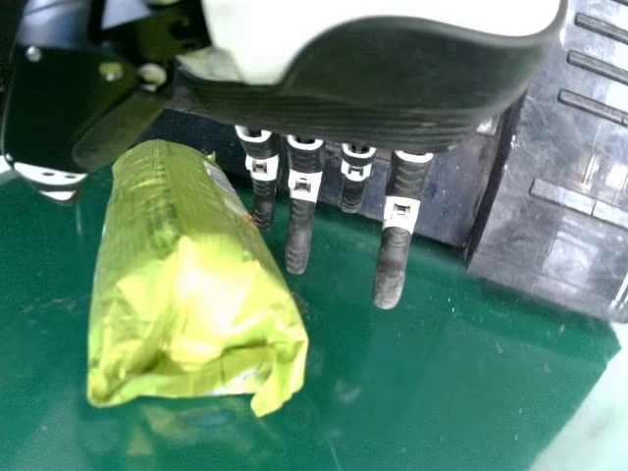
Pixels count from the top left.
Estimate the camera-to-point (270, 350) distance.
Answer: 0.081m
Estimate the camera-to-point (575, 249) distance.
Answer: 0.150m
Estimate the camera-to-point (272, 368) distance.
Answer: 0.081m
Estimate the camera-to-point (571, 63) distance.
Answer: 0.125m
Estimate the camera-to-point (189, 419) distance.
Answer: 0.085m
